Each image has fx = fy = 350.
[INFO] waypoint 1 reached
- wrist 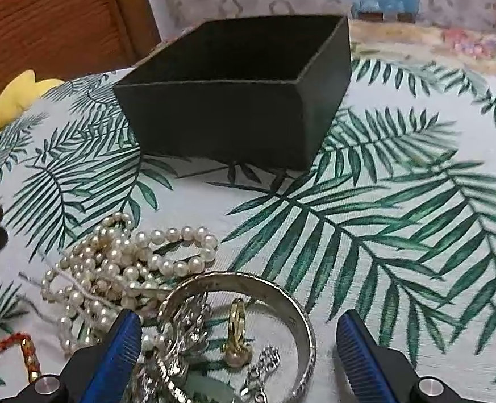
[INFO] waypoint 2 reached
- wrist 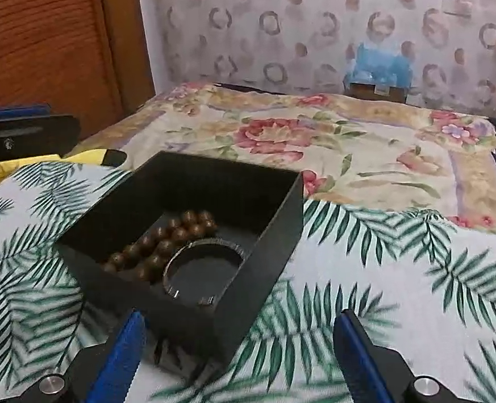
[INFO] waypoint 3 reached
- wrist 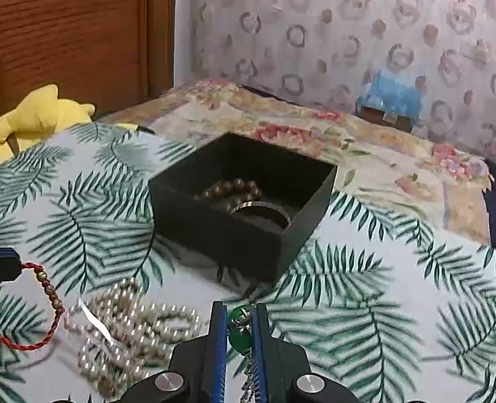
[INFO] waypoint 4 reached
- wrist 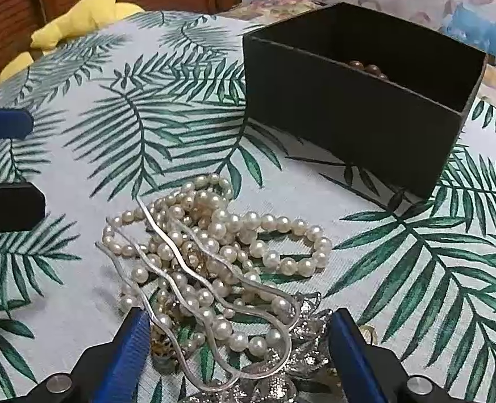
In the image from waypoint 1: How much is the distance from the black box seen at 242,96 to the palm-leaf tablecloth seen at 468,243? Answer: Estimated: 13.4 centimetres.
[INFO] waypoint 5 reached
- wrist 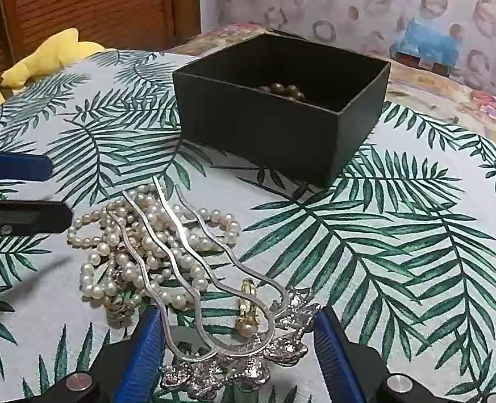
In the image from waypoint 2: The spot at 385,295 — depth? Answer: 21.6 centimetres, roughly.
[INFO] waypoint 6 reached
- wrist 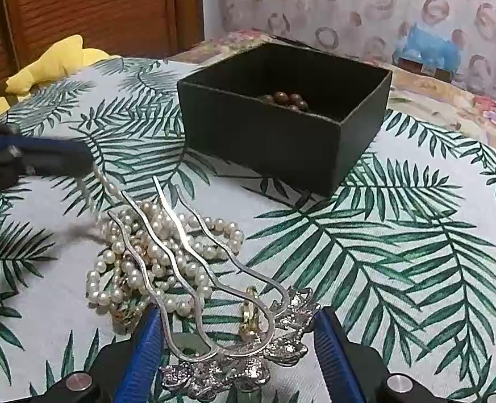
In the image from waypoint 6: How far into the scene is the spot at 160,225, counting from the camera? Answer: About 19.8 centimetres.
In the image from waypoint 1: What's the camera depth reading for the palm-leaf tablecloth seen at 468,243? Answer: It's roughly 14.1 centimetres from the lens.
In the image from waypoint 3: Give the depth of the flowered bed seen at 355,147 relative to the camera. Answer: Roughly 121.0 centimetres from the viewpoint.
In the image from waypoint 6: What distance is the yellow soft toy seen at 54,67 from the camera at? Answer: About 64.8 centimetres.
